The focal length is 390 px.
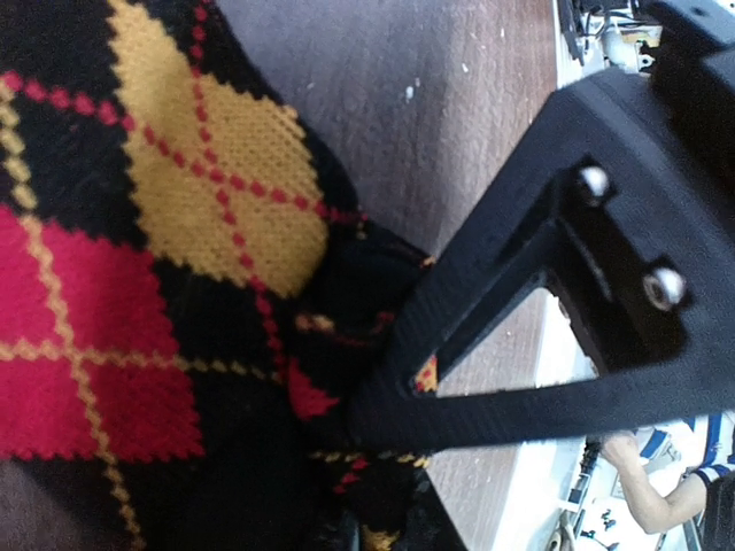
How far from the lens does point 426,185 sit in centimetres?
11.3

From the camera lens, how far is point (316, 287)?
70 mm

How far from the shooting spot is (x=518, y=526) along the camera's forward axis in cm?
28.3

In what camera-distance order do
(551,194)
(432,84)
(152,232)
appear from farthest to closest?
(432,84)
(551,194)
(152,232)

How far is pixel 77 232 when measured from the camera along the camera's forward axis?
3.7 cm

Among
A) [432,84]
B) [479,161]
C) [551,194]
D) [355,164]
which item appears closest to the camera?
[551,194]

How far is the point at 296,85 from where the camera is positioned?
72 millimetres

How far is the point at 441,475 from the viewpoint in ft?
0.47

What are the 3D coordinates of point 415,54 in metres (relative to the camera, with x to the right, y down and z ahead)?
(0.012, -0.072, 0.104)

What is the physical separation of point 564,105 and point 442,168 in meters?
0.06

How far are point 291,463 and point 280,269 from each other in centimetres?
3.8

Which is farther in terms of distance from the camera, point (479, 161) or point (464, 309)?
point (479, 161)

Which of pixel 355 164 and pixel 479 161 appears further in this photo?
pixel 479 161

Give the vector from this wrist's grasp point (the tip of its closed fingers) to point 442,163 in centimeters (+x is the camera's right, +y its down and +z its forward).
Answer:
(2.0, -9.3, 2.7)

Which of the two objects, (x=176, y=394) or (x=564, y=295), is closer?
(x=176, y=394)

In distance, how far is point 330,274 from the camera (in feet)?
0.23

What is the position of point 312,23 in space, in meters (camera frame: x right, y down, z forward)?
(-0.015, -0.059, 0.072)

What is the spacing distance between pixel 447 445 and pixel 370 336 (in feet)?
0.08

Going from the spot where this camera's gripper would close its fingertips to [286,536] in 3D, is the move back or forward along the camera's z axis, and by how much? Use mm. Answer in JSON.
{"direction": "back", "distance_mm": 30}

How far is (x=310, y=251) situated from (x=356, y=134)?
3.7 cm

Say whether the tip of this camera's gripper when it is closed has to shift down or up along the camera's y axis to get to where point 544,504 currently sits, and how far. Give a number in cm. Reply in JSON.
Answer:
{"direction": "down", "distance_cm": 20.4}

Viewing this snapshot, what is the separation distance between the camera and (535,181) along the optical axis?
0.07 meters

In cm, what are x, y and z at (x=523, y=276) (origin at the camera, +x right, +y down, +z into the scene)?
(3.6, -0.3, 9.1)

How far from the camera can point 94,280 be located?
0.04 meters

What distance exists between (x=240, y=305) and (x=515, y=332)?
0.16m

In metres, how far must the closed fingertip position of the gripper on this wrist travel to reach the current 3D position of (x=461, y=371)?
0.06

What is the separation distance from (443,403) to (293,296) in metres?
0.03
